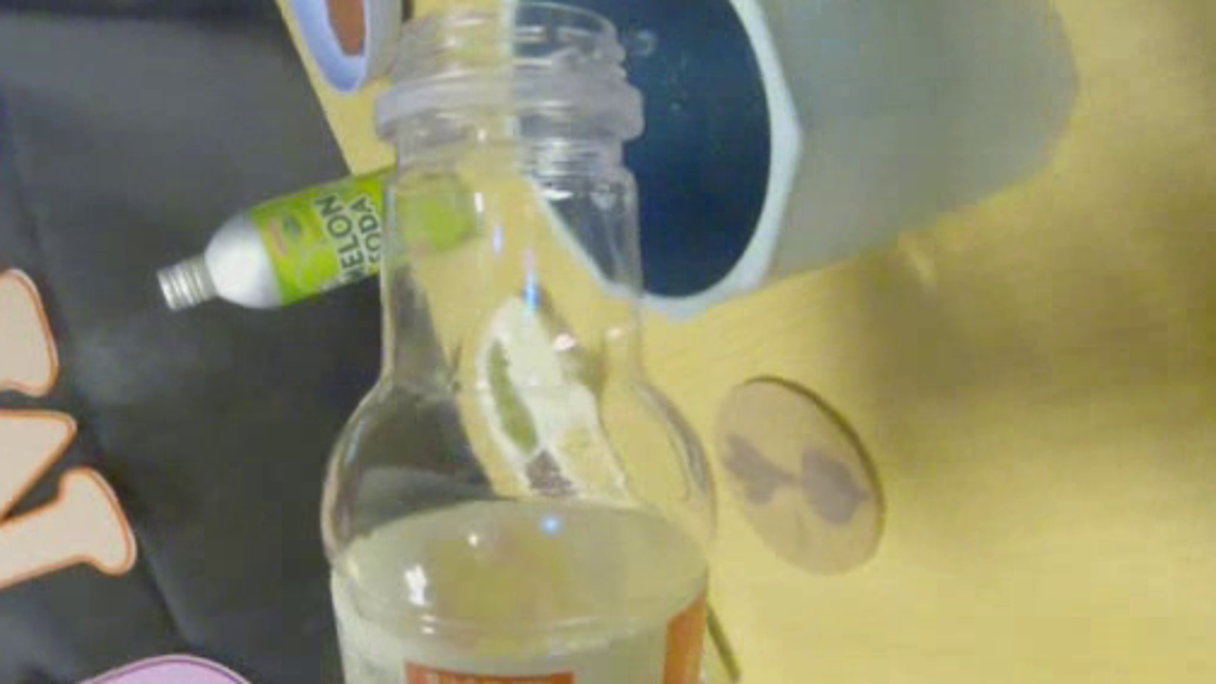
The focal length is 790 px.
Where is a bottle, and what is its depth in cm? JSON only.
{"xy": [518, 502], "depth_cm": 10.0}
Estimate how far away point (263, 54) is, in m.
0.724
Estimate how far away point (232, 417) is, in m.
0.710
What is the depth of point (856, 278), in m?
0.231
